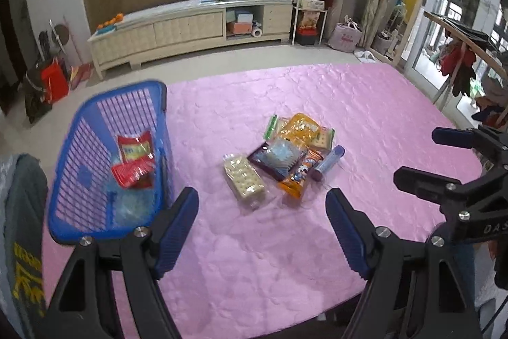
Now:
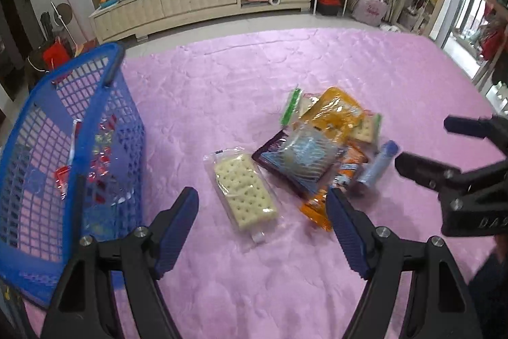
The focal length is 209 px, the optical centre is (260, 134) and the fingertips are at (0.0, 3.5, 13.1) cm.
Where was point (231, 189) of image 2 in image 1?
[236, 176]
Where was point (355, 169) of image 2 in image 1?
[312, 163]
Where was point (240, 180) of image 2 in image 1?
[241, 171]
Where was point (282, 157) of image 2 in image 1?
[266, 157]
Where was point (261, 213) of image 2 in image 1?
[255, 188]
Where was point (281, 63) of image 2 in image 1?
[264, 97]
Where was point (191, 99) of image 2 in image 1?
[202, 123]
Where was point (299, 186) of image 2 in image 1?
[278, 173]
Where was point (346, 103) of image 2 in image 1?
[307, 123]
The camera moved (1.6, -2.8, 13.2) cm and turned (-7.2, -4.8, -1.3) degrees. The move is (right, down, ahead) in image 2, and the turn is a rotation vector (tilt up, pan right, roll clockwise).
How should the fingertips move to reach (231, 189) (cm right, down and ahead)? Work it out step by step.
In image 1: (236, 176)
Lens distortion: small
Without the rotation = (236, 176) rotated by (7.2, 4.8, 1.3) degrees = (253, 149)
Disparity in y = 149 − 189 = -40 px
Pixels from centre = 149 − 134 = 15 px
Depth = (focal length × move down − pixels from centre × move ahead) ÷ disparity = (209 × (-2.8) − 15 × 13.2) ÷ (-40) = (-585.2 − 198) ÷ (-40) = -783.2 ÷ (-40) = 19.6 cm
Right of the camera ≈ -2.8 cm
Down from the camera ≈ 5.4 cm
Offset = (right, down, depth) − fingertips = (-2.8, 5.4, 19.6) − (0.0, 3.5, 13.1) = (-2.8, 1.9, 6.5) cm
Would closing now pinch that exact spot? no
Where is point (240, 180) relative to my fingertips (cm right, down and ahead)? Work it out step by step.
In image 1: (241, 171)
Lens distortion: small
Without the rotation = (241, 171) rotated by (7.2, 4.8, 1.3) degrees = (258, 144)
Disparity in y = 144 − 180 = -36 px
Pixels from centre = 144 − 134 = 10 px
Depth = (focal length × move down − pixels from centre × move ahead) ÷ disparity = (209 × (-2.8) − 10 × 13.2) ÷ (-36) = (-585.2 − 132) ÷ (-36) = -717.2 ÷ (-36) = 19.9 cm
Right of the camera = (x − centre x) × depth ÷ focal length = (240 − 260) × 19.9 ÷ 209 = -1.9 cm
Down from the camera = (y − centre y) × depth ÷ focal length = (180 − 134) × 19.9 ÷ 209 = 4.4 cm
Offset = (right, down, depth) − fingertips = (-1.9, 4.4, 19.9) − (0.0, 3.5, 13.1) = (-1.9, 0.9, 6.8) cm
Would closing now pinch that exact spot? no
